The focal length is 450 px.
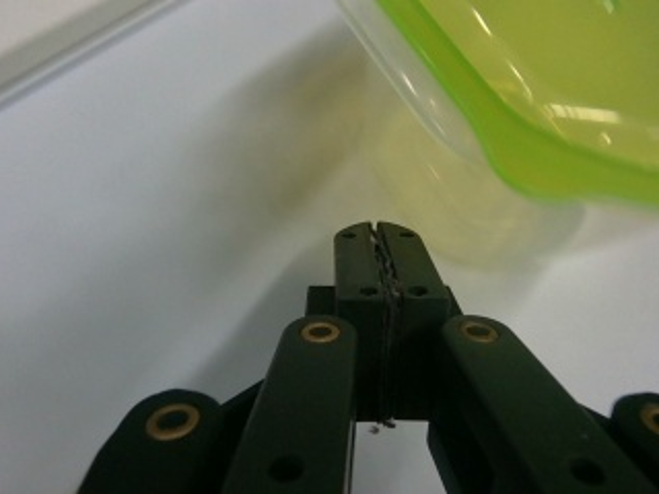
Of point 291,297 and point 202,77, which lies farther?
point 202,77

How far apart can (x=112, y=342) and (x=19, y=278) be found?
0.029 metres

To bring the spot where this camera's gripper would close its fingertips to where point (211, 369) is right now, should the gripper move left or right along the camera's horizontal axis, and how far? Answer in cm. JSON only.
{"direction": "left", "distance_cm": 3.8}

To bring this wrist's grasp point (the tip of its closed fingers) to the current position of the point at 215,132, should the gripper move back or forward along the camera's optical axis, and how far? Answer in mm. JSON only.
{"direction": "forward", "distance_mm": 23}

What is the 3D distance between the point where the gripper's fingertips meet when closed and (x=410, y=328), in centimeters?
3.7

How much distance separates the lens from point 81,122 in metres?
0.131

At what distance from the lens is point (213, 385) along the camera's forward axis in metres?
0.105

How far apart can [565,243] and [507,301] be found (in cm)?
3.5

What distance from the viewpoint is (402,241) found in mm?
94

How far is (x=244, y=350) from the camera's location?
0.360ft

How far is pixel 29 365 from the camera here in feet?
0.333

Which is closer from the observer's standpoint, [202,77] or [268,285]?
[268,285]

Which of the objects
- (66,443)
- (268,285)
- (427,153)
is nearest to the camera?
(66,443)

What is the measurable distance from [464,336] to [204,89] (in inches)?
4.53

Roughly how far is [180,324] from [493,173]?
0.340 ft

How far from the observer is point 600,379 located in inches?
4.68

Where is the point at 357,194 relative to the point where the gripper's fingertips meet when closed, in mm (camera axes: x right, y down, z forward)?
(-2, -23, 21)

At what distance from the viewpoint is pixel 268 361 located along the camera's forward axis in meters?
0.110

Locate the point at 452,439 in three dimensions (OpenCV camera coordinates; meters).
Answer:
(0.019, 0.030, 0.070)

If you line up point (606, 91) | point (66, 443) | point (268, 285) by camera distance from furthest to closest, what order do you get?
1. point (606, 91)
2. point (268, 285)
3. point (66, 443)

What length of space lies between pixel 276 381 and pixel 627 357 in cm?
11.1

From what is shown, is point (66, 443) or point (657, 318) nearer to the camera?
point (66, 443)

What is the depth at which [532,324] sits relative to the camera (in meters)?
0.117

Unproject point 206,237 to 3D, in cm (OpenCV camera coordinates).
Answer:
(-3.3, -0.2, 12.1)

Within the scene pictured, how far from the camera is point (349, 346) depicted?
2.63 inches

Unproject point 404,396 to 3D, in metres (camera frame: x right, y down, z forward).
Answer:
(0.013, 0.026, 0.079)

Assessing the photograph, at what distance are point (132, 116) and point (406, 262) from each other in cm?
9.8
